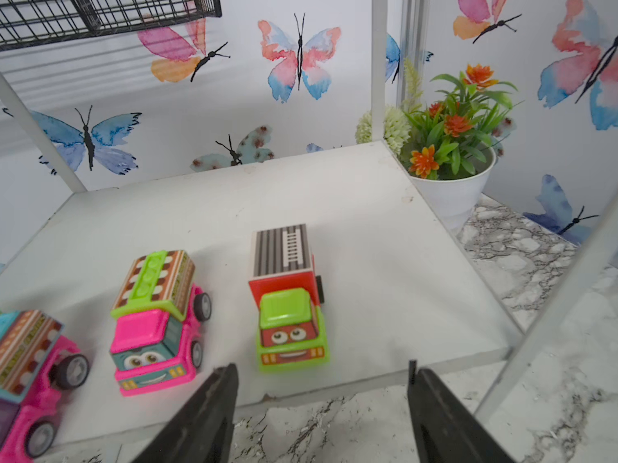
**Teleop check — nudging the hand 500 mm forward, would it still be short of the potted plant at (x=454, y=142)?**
no

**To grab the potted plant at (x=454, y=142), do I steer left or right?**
right

